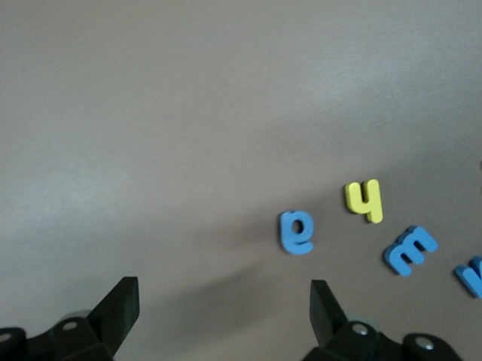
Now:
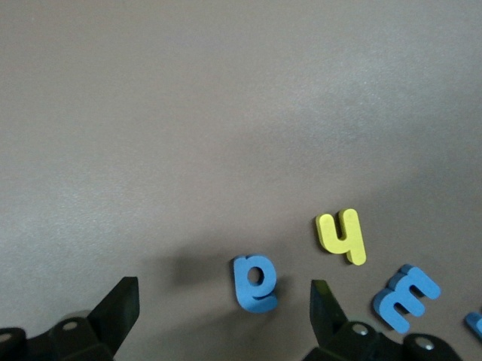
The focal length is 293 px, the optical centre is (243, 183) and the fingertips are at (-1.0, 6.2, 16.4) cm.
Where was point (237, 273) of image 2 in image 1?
[283, 224]
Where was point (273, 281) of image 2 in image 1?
[311, 231]
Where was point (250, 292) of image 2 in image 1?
[292, 238]
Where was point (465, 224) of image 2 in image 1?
[461, 197]
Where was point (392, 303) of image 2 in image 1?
[399, 253]
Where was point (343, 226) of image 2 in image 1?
[367, 192]
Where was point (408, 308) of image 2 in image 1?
[411, 258]
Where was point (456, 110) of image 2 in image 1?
[464, 106]
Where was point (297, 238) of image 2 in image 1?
[331, 200]
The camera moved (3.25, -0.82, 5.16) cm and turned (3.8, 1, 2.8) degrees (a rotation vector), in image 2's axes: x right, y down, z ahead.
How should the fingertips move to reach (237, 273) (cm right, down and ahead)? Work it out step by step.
Match in image 1: (283, 224)
Lens distortion: small
With the camera's turn undone = (283, 224) rotated by (-3.8, -1, -2.8) degrees = (281, 242)
Parallax in x = 281 − 237 = 44 px
Pixels from centre = 281 − 243 = 38 px
Depth = (focal length × move right − pixels from centre × move ahead) / parallax = (293 × 3.25 − 38 × 5.16) / 44 = (952.25 − 196.08) / 44 = 756.17 / 44 = 17.2 cm
Right of the camera = (x − centre x) × depth / focal length = (237 − 243) × 17.2 / 293 = -0.4 cm
Down from the camera = (y − centre y) × depth / focal length = (273 − 183) × 17.2 / 293 = 5.3 cm
Offset = (right, down, depth) − fingertips = (-0.4, 5.3, 17.2) − (-1.0, 6.2, 16.4) = (0.6, -0.9, 0.8) cm
Between the fingers? maybe
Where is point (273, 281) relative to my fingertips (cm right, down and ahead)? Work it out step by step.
Match in image 1: (311, 231)
Lens distortion: small
With the camera's turn undone = (311, 231) rotated by (-3.8, -1, -2.8) degrees = (309, 248)
Parallax in x = 309 − 273 = 36 px
Pixels from centre = 309 − 243 = 66 px
Depth = (focal length × move right − pixels from centre × move ahead) / parallax = (293 × 3.25 − 66 × 5.16) / 36 = (952.25 − 340.56) / 36 = 611.69 / 36 = 17.0 cm
Right of the camera = (x − centre x) × depth / focal length = (273 − 243) × 17.0 / 293 = 1.7 cm
Down from the camera = (y − centre y) × depth / focal length = (281 − 183) × 17.0 / 293 = 5.7 cm
Offset = (right, down, depth) − fingertips = (1.7, 5.7, 17.0) − (-1.0, 6.2, 16.4) = (2.7, -0.5, 0.6) cm
Between the fingers? maybe
